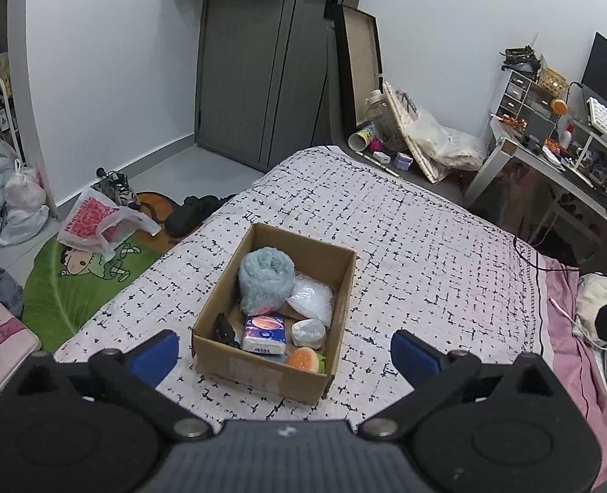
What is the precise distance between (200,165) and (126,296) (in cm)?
132.5

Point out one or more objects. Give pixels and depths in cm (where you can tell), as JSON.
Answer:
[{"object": "bed", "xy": [429, 244], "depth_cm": 64.7}, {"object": "cardboard box", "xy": [335, 309]}]

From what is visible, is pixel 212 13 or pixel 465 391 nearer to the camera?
pixel 465 391

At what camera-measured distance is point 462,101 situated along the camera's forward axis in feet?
3.40

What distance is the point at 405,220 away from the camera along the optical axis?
2.279ft

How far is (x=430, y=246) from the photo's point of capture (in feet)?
2.11

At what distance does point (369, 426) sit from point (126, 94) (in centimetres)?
153.5

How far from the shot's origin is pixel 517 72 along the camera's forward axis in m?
0.77

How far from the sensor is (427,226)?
694mm

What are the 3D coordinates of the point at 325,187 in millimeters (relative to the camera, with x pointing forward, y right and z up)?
(726, 49, 134)

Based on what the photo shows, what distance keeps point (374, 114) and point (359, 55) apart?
0.21 metres

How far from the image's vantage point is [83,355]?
0.33 meters

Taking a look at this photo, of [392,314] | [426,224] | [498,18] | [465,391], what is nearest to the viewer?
[465,391]

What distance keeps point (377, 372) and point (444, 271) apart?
27.8 centimetres

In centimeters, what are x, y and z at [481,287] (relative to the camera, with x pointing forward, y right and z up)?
(56.8, 35.3, -7.9)

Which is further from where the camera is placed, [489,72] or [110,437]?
[489,72]

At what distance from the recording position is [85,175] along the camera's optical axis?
3.816ft

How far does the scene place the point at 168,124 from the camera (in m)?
1.50
